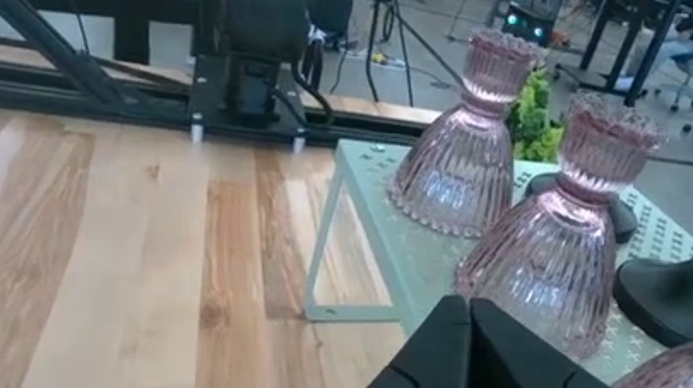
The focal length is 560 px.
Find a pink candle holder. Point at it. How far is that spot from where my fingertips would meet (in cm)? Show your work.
Where the fingertips would meet: pixel (471, 322), depth ≈ 10.9 cm
Pink candle holder: pixel (450, 188), depth ≈ 27.6 cm
Forward = object depth − fingertip depth = 27.6 − 10.9 = 16.7 cm
Right of the fingertips ≈ 0.6 cm
Down from the fingertips ≈ -3.7 cm
Total distance = √(forward² + right² + down²) = √(16.7² + 0.6² + (-3.7)²) = 17.1 cm
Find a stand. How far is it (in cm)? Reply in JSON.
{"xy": [671, 296], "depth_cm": 25.5}
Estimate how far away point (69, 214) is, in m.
0.428
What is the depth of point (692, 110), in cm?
484.7
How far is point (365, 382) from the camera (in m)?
0.366
